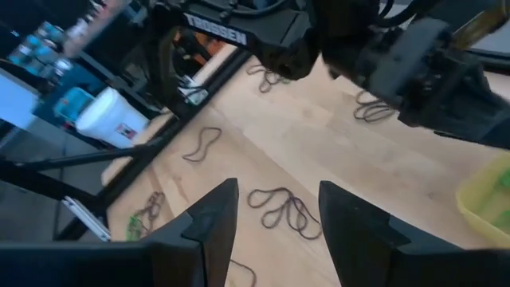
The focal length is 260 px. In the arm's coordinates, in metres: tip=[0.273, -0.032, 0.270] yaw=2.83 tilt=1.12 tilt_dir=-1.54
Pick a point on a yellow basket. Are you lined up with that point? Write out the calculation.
Yellow basket: at (482, 194)
Where the gripper would land if lowered straight down: (404, 285)
Offset right in the picture ≈ 0.107 m
Offset up in the picture ≈ 0.079 m
Picture right, in the arm's axes = (cos(yaw), sin(yaw)) = (cos(2.83), sin(2.83)) = (-0.952, 0.307)
Picture up, in the arm's axes = (-sin(yaw), cos(yaw)) = (-0.307, -0.952)
Move = offset right × picture right + offset up × picture up = 0.107 × (-0.952, 0.307) + 0.079 × (-0.307, -0.952) = (-0.126, -0.042) m
Goal = tip + move = (0.273, -0.032) + (-0.126, -0.042) = (0.147, -0.074) m
Length of the move = √((-0.126)² + (-0.042)²) = 0.133 m
Lined up (within 0.02 m)? 0.133 ≥ 0.02, so no
